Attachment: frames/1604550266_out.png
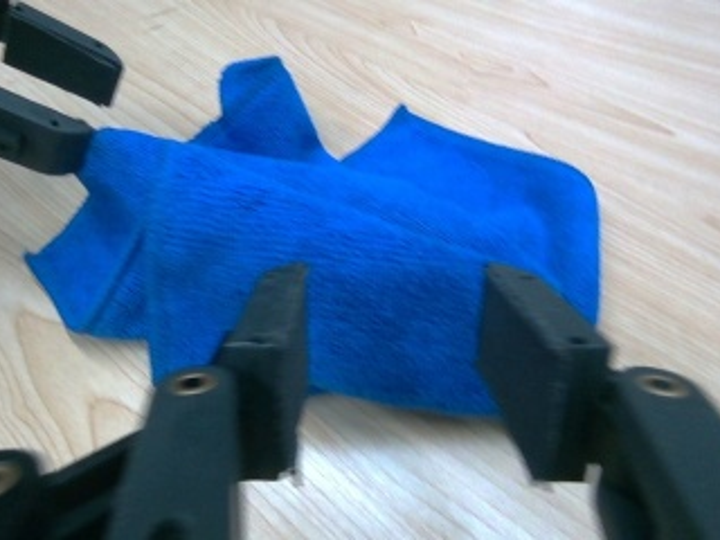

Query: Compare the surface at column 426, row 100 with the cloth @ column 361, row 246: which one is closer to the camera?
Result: cloth @ column 361, row 246
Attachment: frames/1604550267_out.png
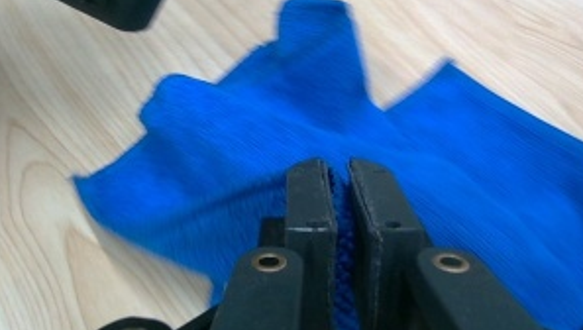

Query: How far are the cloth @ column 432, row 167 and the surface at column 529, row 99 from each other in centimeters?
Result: 10.1
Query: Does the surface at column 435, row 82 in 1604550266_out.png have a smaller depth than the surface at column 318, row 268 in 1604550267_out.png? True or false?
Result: false
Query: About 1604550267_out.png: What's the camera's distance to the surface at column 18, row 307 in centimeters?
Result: 15.9
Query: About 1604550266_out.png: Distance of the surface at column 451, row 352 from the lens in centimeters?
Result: 14.8
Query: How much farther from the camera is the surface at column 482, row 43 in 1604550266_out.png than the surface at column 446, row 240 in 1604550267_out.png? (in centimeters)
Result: 18.7
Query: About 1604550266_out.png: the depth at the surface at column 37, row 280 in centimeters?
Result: 19.8
